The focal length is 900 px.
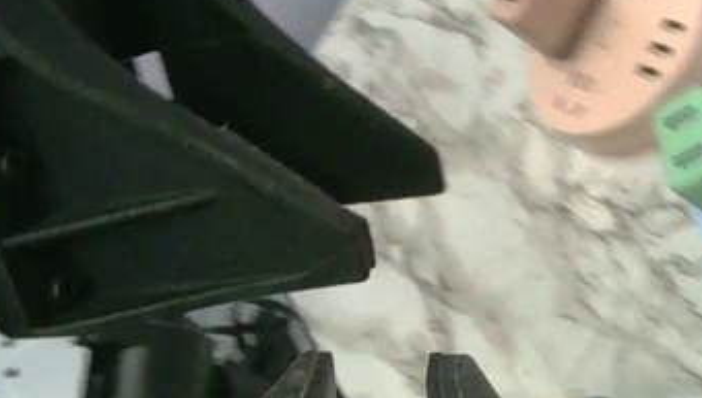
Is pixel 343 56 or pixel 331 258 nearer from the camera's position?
pixel 331 258

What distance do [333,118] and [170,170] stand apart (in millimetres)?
61

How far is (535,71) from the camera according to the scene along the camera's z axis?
1.560ft

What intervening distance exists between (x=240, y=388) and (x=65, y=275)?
13.74 inches

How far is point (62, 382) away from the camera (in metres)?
0.50

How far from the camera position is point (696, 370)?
0.38 metres

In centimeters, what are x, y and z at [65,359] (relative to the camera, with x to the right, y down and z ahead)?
(-15.7, 9.0, 50.4)

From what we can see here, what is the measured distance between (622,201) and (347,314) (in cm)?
21.6

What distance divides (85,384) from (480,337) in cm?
21.9

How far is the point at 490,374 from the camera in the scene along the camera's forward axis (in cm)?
47.1

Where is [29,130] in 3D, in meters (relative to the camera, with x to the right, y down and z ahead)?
(-0.069, -0.014, 0.200)

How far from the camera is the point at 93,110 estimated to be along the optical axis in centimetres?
19.2

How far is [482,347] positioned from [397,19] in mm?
272

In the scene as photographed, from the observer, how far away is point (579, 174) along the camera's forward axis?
0.47m

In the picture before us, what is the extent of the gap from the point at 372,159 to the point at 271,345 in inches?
15.51

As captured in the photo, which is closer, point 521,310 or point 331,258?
point 331,258

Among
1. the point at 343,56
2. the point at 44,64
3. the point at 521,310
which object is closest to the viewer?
the point at 44,64

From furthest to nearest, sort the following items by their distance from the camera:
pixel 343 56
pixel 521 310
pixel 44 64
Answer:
pixel 343 56, pixel 521 310, pixel 44 64

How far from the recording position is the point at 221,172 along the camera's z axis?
189 millimetres

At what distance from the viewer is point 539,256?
0.47 metres

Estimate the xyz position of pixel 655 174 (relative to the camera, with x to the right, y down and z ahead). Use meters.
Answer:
(0.149, -0.012, 0.427)

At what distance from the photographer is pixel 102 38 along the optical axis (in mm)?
241
